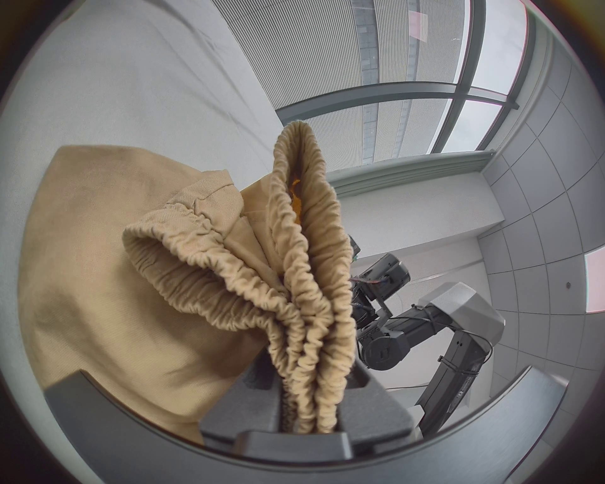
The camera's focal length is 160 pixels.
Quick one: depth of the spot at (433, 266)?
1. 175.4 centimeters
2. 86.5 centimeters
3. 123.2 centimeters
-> 1. 175.4 centimeters
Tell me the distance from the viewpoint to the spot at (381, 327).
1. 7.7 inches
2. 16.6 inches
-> 1. 7.7 inches
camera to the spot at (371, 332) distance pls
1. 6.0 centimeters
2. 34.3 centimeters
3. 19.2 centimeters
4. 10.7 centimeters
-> 3. 19.2 centimeters
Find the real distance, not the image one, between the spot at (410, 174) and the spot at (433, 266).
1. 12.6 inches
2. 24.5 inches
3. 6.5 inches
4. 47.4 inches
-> 4. 47.4 inches
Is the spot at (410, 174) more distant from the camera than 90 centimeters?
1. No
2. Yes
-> 2. Yes
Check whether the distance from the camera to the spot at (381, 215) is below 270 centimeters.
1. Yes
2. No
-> 1. Yes
